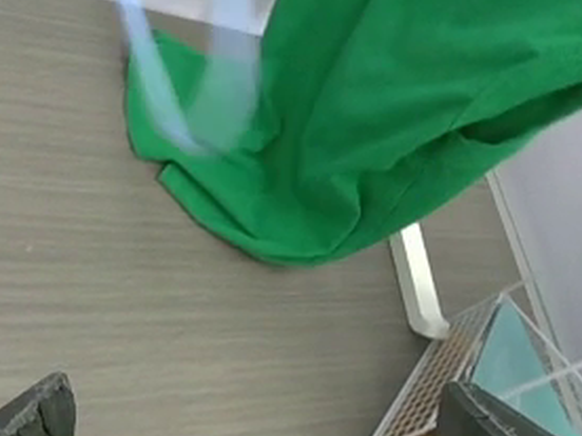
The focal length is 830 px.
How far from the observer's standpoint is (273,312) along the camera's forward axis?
0.73 meters

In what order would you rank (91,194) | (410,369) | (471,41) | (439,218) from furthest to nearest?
(439,218) > (410,369) > (91,194) > (471,41)

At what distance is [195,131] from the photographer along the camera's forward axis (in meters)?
0.76

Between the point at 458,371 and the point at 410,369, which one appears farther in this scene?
the point at 410,369

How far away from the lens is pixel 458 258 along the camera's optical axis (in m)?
0.92

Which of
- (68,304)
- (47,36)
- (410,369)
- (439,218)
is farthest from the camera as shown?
(439,218)

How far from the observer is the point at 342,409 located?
719 mm

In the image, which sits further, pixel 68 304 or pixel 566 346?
pixel 566 346

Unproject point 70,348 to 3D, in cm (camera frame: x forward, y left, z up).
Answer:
(60.1, 16.2, -9.6)

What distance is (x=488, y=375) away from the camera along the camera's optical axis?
70.5 centimetres

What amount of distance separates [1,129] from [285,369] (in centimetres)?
30.5

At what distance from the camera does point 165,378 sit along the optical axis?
634 mm

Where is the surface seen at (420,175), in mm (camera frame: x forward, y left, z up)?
(632, -98, 31)

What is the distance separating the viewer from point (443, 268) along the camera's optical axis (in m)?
0.89

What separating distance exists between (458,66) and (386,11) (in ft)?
0.33

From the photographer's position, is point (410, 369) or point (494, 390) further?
point (410, 369)

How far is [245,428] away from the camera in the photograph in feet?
2.14

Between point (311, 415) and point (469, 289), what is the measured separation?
28.6 cm

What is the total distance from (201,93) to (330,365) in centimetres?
28.0

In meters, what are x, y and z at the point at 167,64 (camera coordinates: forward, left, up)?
(0.785, 0.115, 0.142)

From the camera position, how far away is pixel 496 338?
2.417 ft

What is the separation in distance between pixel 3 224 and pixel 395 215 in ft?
1.00

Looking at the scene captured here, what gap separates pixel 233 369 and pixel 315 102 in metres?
0.24
